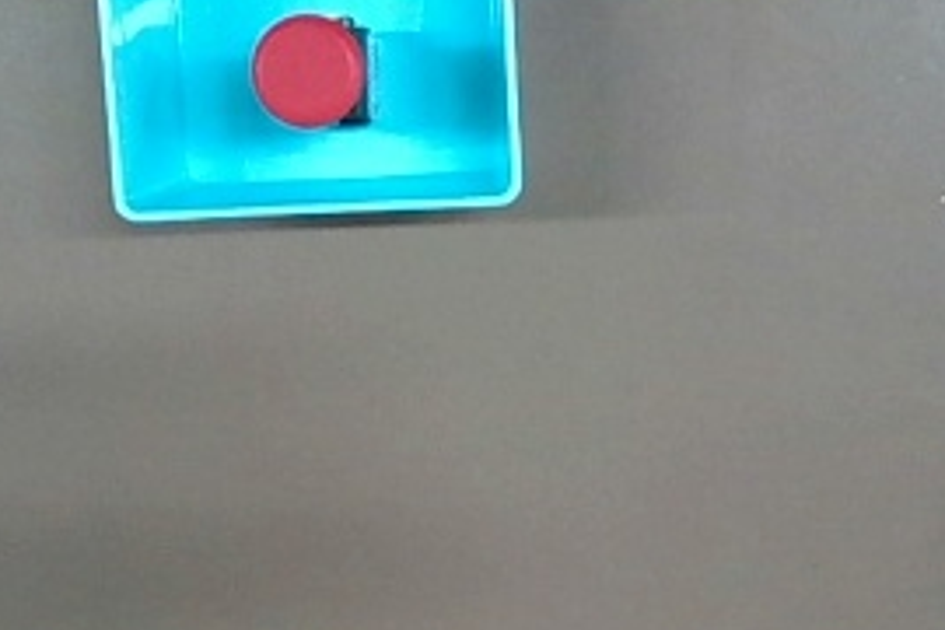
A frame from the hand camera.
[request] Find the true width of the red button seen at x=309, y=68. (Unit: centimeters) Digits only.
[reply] 4.1
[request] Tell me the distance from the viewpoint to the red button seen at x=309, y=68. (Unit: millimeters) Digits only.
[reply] 461
